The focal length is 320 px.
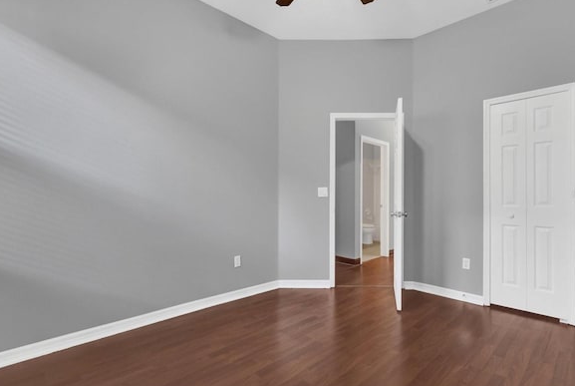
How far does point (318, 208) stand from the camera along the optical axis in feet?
13.1

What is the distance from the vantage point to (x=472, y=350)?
2337mm

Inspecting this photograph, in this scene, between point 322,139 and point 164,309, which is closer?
point 164,309

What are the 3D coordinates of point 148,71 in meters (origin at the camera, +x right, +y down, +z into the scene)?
(-1.22, -1.07, 2.88)

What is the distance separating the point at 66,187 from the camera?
241 cm

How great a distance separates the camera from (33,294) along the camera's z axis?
7.41ft

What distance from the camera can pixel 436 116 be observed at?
3759 mm

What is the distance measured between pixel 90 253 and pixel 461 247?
11.8 feet

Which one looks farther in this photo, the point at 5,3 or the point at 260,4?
the point at 260,4

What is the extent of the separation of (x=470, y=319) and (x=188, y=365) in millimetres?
2452

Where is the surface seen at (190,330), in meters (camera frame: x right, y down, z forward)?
(-0.81, 1.15, 2.72)

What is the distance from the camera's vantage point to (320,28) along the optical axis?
373 cm

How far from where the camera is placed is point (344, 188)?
18.0 feet

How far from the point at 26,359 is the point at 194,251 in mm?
1414

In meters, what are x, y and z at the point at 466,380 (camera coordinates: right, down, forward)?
(1.09, 1.14, 1.96)

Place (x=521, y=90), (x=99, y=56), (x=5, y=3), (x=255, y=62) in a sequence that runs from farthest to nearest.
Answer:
1. (x=255, y=62)
2. (x=521, y=90)
3. (x=99, y=56)
4. (x=5, y=3)

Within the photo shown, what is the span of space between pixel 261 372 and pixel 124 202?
1724 mm

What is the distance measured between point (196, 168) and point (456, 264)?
9.78 feet

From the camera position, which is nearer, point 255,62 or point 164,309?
point 164,309

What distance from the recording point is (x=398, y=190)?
3199 mm

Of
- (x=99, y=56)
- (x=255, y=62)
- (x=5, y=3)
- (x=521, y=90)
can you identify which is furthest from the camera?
(x=255, y=62)

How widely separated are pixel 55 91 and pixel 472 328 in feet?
12.4

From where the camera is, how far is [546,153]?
2967mm
